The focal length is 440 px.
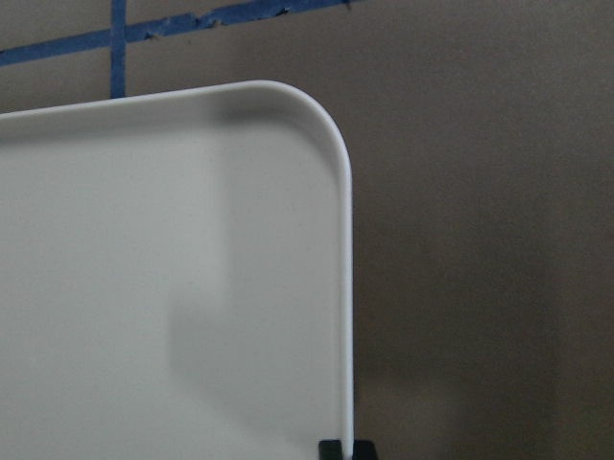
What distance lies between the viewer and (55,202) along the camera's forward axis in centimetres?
21.4

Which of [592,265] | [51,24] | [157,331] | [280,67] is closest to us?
[592,265]

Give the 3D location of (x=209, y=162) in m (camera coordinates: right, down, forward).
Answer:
(-0.043, -0.029, 0.194)

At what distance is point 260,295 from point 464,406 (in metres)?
0.096

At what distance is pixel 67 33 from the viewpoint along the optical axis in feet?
0.845

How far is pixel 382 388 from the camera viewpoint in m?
0.192

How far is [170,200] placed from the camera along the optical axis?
0.644 feet

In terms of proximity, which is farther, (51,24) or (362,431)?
(51,24)

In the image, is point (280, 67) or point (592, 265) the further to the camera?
point (280, 67)

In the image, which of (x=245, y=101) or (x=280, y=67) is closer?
(x=245, y=101)

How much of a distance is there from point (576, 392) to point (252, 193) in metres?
0.150

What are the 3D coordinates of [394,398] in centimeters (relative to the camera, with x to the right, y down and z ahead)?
(3.7, 7.3, 19.1)

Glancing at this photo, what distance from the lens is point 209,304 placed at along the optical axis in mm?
187

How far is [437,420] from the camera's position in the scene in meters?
0.185

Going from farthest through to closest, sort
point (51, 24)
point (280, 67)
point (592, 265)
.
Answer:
1. point (51, 24)
2. point (280, 67)
3. point (592, 265)

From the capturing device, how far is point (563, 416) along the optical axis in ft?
0.561

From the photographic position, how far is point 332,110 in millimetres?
205

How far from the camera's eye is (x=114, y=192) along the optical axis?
0.205m

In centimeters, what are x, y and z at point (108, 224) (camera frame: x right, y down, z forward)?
(-9.2, -0.2, 20.4)

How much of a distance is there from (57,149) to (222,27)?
10.2 cm

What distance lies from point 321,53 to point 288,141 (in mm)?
52

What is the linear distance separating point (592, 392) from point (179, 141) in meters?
0.197
